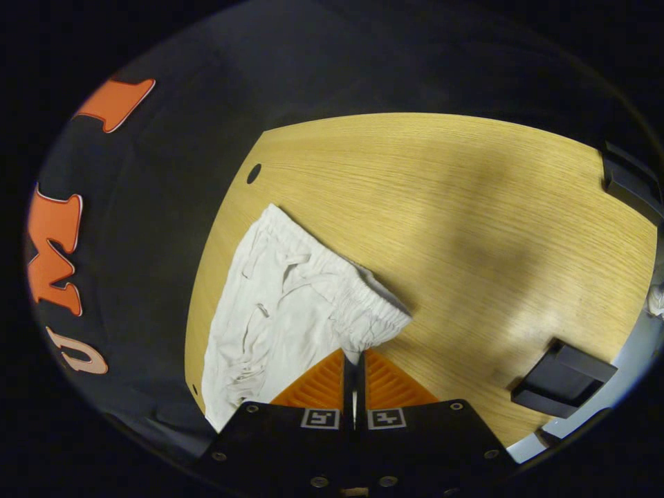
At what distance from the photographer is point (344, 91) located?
0.47m

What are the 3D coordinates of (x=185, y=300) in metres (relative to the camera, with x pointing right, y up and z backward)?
(-0.457, -0.174, -0.561)

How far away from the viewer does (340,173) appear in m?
0.26

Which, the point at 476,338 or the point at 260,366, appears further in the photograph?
the point at 260,366

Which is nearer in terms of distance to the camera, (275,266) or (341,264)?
(341,264)

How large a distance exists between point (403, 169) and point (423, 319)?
158 mm

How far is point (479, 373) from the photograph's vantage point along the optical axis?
10.5 cm

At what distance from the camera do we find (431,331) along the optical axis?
0.461 ft

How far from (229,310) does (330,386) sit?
0.31 m

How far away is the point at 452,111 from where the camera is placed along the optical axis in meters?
0.49

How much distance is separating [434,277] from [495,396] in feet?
0.39

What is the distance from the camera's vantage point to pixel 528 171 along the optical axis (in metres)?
0.11

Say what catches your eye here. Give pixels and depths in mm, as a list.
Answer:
- gathered elastic waist (363, 303): 152 mm

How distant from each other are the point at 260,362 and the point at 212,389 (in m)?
0.32

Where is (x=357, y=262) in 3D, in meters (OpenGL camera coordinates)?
(0.024, -0.014, -0.202)

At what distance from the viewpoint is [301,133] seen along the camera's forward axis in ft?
1.21

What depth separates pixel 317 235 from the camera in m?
0.25

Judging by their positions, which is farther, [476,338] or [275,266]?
[275,266]
